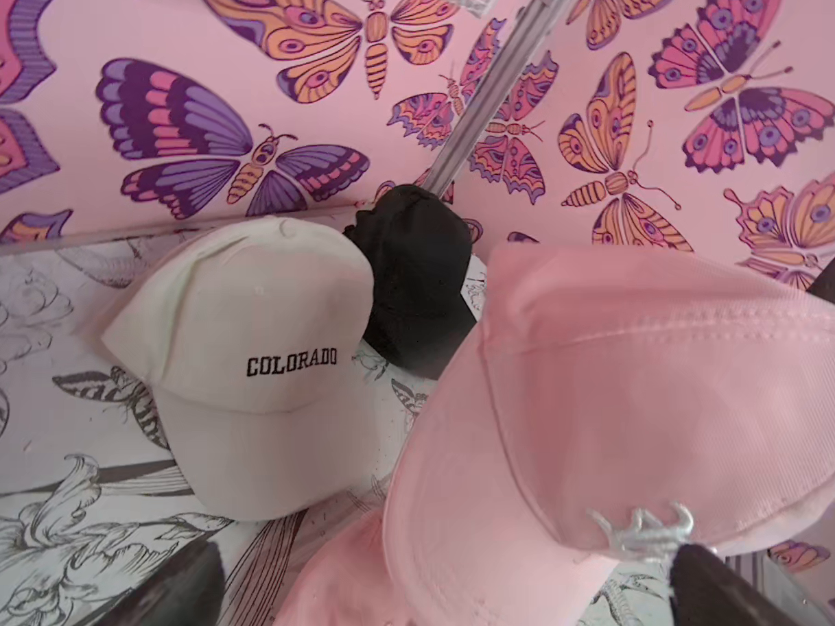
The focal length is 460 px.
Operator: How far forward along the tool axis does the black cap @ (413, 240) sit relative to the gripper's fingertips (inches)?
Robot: Roughly 16.3 in.
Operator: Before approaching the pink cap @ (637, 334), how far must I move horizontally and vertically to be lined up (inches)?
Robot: It needs 2.6 in to the right and 0.3 in up.
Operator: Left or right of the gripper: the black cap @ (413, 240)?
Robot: Left, as far as I can tell.
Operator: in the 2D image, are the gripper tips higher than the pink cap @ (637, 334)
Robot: No.
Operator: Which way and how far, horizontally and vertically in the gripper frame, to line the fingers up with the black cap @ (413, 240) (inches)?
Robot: To center the black cap @ (413, 240) on the tool axis, the gripper moves 1.5 in to the left and 3.0 in down.
